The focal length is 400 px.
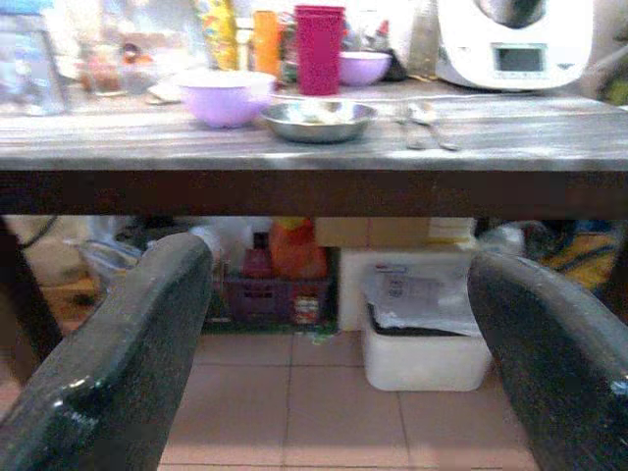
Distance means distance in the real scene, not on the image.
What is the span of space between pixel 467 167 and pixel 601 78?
84.0cm

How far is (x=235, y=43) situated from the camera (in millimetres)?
979

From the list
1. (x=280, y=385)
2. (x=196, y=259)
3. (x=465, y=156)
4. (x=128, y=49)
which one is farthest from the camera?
(x=280, y=385)

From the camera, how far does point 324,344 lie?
1.183m

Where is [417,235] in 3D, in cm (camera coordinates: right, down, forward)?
(26.8, -0.4, 107.2)

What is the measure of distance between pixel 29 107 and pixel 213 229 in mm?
570

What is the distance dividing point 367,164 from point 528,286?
41.2 cm

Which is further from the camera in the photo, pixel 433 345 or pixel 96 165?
pixel 433 345

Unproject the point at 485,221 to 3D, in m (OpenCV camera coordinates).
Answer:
(0.499, -0.045, 1.186)

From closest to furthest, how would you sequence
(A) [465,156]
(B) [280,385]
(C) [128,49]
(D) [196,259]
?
(D) [196,259], (A) [465,156], (C) [128,49], (B) [280,385]

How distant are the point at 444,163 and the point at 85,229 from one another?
3.078ft

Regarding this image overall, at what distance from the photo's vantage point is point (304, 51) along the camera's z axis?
77.3cm

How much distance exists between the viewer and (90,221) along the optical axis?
1000 mm

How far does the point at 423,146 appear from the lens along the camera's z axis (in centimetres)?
51.4

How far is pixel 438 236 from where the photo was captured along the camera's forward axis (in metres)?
1.110

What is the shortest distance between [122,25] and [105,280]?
645 millimetres

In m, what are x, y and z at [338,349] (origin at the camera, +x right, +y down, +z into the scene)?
(0.061, 0.330, 1.167)

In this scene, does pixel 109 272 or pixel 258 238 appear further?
pixel 258 238

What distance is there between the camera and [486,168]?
474 mm

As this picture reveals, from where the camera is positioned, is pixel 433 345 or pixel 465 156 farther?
pixel 433 345

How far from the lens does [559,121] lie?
0.645 meters

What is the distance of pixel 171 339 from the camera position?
0.242ft

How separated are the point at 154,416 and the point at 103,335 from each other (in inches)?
0.72
